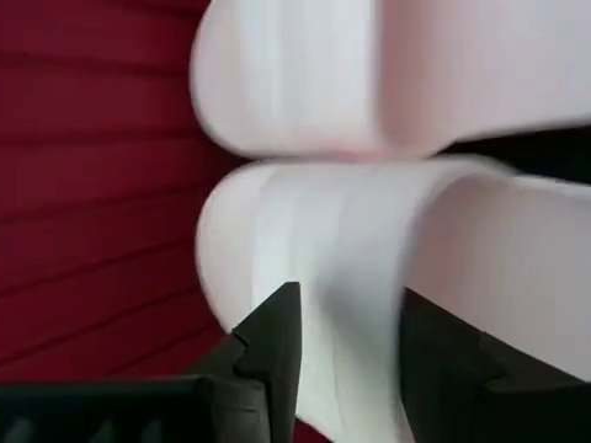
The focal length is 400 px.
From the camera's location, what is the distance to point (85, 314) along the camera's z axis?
202 mm

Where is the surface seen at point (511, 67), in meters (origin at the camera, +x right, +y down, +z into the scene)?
(0.072, -0.051, 0.130)

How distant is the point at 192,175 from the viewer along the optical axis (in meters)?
0.241

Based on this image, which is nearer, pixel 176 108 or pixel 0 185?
pixel 0 185

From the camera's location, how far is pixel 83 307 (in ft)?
0.658

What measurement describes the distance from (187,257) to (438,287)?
0.160m

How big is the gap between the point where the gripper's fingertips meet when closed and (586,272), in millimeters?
79

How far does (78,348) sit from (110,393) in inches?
7.79

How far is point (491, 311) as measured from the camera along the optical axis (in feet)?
0.434

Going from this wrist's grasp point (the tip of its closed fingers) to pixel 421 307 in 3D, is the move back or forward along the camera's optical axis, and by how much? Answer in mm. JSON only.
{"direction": "back", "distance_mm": 23}

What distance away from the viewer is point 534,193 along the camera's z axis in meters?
0.127

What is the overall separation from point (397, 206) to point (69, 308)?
0.176 m

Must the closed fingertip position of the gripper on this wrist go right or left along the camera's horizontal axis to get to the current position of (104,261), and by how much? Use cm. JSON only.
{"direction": "left", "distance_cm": 11.0}

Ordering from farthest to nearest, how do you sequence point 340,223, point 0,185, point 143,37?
point 143,37 → point 0,185 → point 340,223

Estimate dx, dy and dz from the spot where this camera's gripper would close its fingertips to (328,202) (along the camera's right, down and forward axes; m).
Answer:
(-0.003, -0.025, 0.000)

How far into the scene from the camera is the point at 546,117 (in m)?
0.126

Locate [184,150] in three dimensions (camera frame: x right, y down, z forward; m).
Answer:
(-0.065, -0.041, 0.234)

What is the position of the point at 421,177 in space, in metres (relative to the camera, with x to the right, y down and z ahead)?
(0.031, -0.011, 0.096)

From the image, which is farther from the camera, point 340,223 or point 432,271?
point 432,271

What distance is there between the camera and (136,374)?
0.749 feet

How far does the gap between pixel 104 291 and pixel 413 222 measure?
177 millimetres

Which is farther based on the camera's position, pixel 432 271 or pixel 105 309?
pixel 105 309

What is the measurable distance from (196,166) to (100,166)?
2.28 inches

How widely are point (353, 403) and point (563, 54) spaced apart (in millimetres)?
122

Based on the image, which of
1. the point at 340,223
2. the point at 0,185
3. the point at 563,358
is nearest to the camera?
the point at 340,223

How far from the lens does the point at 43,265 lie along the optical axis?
0.184 m

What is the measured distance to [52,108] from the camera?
0.584 ft
